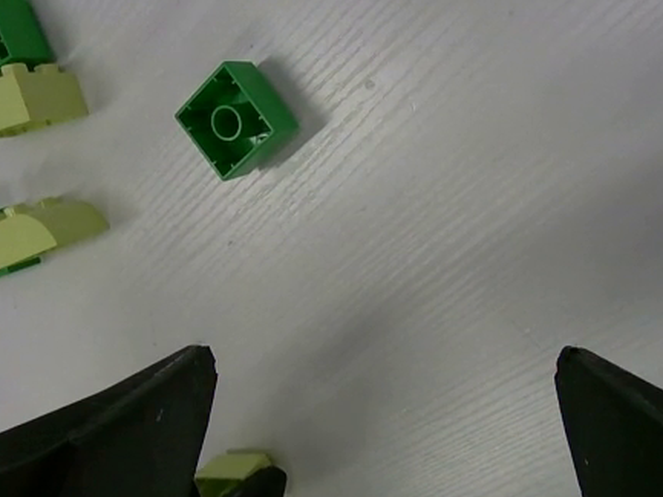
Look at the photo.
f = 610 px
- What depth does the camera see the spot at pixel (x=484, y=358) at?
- roughly 23.5 centimeters
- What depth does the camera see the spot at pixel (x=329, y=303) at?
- roughly 25.7 centimeters
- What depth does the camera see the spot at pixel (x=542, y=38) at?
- roughly 19.7 centimeters
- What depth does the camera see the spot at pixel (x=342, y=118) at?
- roughly 23.3 centimeters
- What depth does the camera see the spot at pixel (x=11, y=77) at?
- roughly 25.2 centimeters
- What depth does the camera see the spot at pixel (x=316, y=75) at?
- roughly 23.2 centimeters
